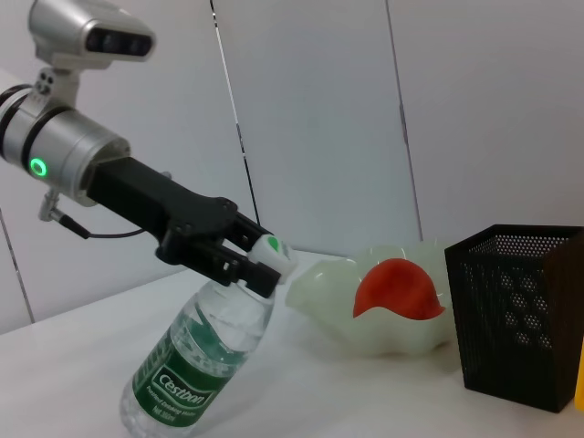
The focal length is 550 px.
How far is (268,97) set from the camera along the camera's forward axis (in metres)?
0.902

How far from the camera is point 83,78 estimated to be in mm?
849

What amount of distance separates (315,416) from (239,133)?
0.672 metres

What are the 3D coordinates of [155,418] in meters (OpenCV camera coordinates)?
(-0.097, 0.135, 0.379)

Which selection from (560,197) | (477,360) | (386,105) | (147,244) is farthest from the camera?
(147,244)

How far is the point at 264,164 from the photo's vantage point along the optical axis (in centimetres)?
97.3

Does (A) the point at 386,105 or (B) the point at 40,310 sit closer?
(A) the point at 386,105

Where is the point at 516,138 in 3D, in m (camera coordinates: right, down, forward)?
(0.223, -0.084, 0.569)

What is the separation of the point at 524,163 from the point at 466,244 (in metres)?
0.210

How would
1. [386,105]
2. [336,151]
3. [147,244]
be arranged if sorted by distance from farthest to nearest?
[147,244]
[336,151]
[386,105]

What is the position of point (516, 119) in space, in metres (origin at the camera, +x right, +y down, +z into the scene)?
(0.220, -0.102, 0.563)

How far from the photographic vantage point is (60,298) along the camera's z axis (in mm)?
856

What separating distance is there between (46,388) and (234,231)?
1.080ft

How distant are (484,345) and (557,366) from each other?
49 mm

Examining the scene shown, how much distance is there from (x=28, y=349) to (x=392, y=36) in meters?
0.595

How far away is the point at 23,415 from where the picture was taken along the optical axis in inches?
20.46

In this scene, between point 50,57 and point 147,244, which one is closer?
point 50,57

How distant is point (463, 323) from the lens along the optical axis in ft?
1.328

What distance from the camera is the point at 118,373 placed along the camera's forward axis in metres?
0.577

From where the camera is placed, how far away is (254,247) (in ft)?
1.257

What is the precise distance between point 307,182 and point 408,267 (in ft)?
1.287

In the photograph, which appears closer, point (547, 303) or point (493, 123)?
point (547, 303)

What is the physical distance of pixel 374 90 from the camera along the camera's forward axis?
710 mm
